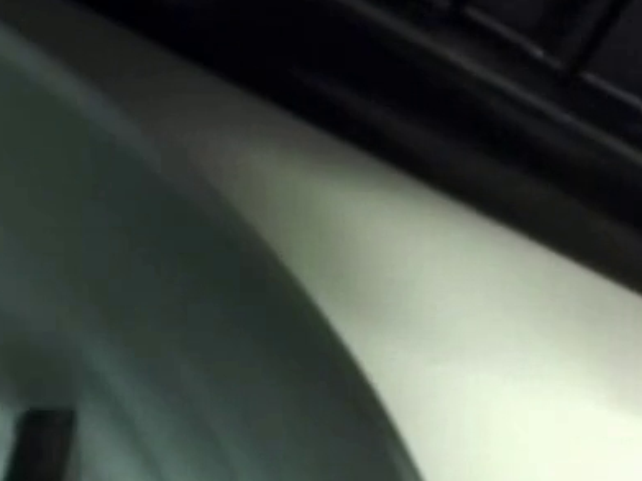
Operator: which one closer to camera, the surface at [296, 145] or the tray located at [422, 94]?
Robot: The tray located at [422, 94]
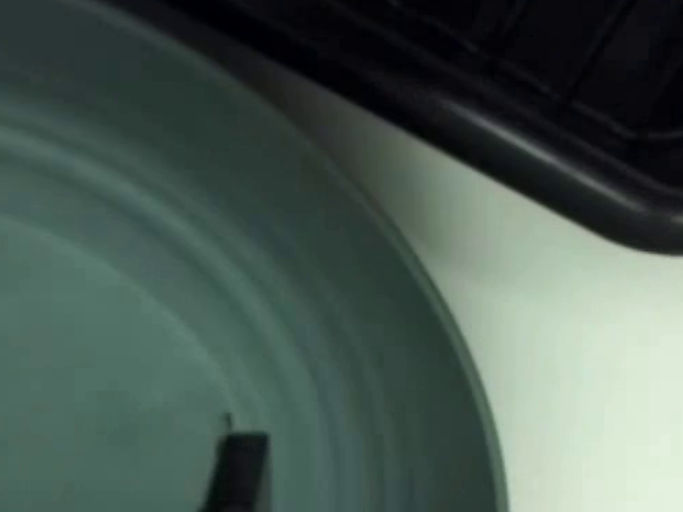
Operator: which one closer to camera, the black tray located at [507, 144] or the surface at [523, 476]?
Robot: The black tray located at [507, 144]
